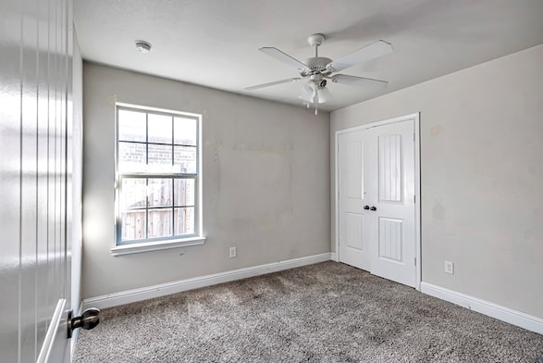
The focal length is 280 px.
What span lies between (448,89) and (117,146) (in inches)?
141

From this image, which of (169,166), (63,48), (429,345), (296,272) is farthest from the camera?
(296,272)

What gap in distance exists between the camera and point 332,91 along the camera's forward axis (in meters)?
3.50

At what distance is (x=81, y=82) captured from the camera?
2.65 metres

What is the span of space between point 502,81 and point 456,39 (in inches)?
30.1

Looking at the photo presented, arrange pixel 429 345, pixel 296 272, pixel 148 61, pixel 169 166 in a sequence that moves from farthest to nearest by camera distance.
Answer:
pixel 296 272 → pixel 169 166 → pixel 148 61 → pixel 429 345

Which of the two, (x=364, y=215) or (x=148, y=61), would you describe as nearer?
(x=148, y=61)

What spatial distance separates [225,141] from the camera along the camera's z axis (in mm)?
3586

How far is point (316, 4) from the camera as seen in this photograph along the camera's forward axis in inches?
72.8

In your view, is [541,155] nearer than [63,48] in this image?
No

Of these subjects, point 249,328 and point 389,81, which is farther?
point 389,81

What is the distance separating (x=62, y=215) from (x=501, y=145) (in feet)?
10.9

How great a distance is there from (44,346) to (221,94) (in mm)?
3347

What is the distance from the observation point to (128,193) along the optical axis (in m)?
3.05

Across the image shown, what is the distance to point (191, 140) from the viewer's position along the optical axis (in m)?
3.45

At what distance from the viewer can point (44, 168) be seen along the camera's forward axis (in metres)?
0.51

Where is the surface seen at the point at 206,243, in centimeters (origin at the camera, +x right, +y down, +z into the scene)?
(-78, 75, 345)

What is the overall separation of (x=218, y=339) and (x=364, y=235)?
2485 mm

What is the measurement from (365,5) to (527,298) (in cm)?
280

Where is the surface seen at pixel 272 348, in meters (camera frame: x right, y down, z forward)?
(0.01, 1.28, 2.19)

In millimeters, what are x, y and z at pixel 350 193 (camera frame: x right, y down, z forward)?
(1184, 173, 4231)

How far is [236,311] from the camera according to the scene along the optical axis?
9.15ft

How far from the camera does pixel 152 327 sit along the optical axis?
251 cm
